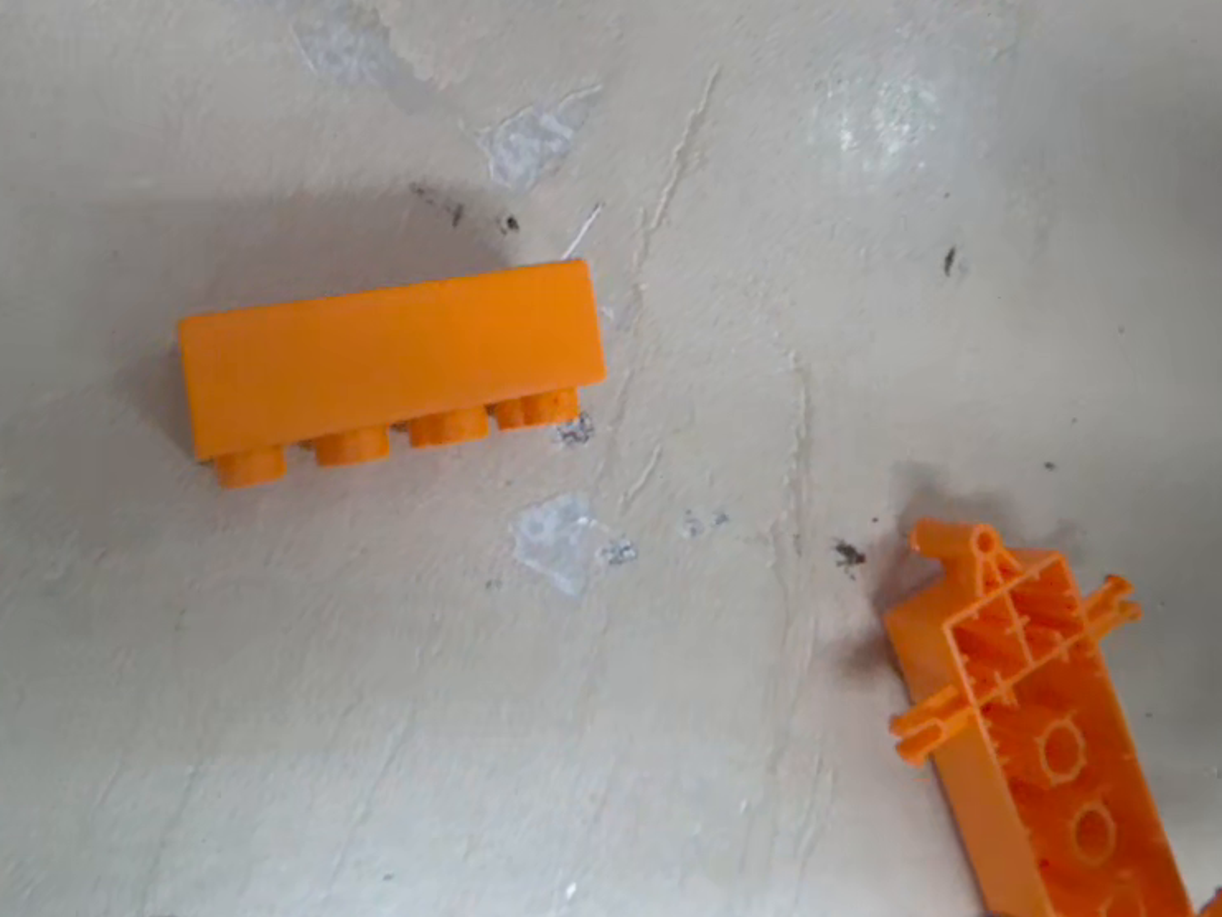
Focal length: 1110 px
Okay, and how long is the orange brick at (x=391, y=370)? (in cm) A rough figure will do. Answer in JSON. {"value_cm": 6}
i need the depth for the orange brick at (x=391, y=370)
(in cm) A rough figure will do. Answer in JSON. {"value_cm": 16}
Distance of the orange brick at (x=391, y=370) relative to the plate at (x=1056, y=799)? (in cm) A rough figure will do. Answer in JSON. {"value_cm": 15}
